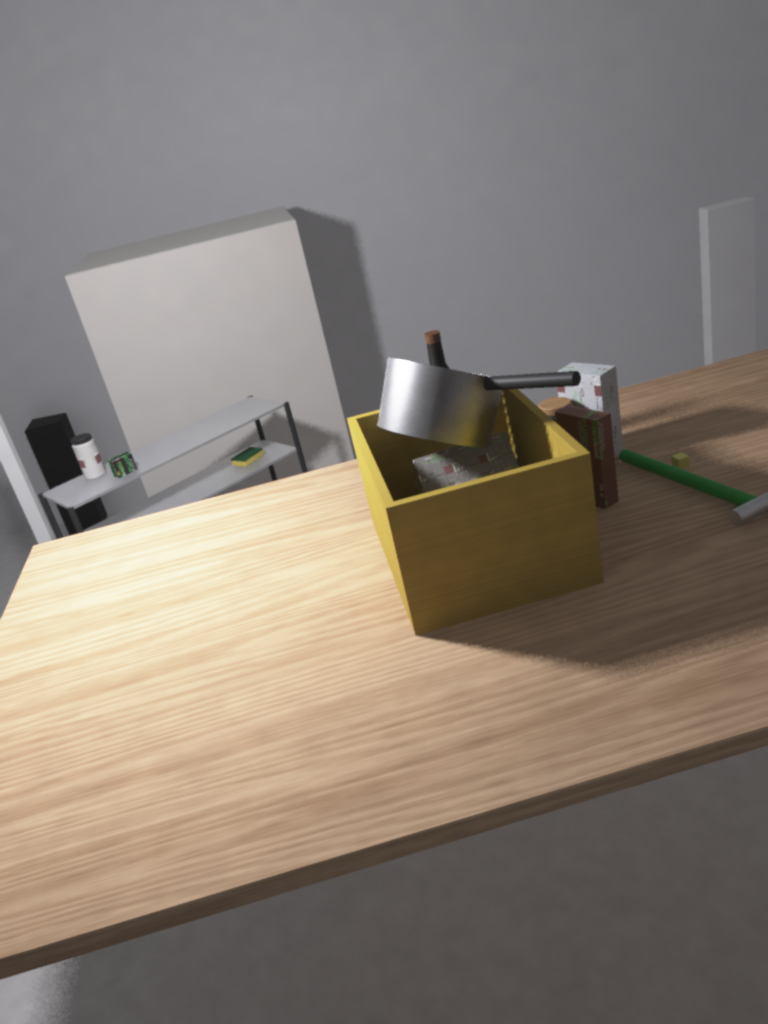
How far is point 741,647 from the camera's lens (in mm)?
1077

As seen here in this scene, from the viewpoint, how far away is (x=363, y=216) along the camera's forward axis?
3.70m

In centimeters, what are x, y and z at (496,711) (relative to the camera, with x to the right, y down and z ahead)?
(14.5, 25.7, 106.7)

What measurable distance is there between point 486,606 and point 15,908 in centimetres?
72.0

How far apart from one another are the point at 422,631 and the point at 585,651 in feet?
0.81

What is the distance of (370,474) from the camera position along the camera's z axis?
4.205 feet

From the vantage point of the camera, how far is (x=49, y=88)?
349.1 centimetres

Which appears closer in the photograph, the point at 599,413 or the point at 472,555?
the point at 472,555

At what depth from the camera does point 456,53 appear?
3.41 meters

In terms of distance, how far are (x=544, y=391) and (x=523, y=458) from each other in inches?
105.11

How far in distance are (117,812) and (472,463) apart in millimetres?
780

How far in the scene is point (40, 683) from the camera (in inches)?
53.14

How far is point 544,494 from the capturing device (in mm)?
1187

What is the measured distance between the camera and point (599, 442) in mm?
1407

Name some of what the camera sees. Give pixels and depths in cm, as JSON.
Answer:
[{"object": "hammer", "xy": [704, 485], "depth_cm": 142.8}]

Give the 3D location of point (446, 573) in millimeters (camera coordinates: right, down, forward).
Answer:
(91, 90, 1213)

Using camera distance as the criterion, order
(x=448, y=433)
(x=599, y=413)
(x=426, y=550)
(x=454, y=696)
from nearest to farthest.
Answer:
(x=454, y=696) < (x=426, y=550) < (x=448, y=433) < (x=599, y=413)
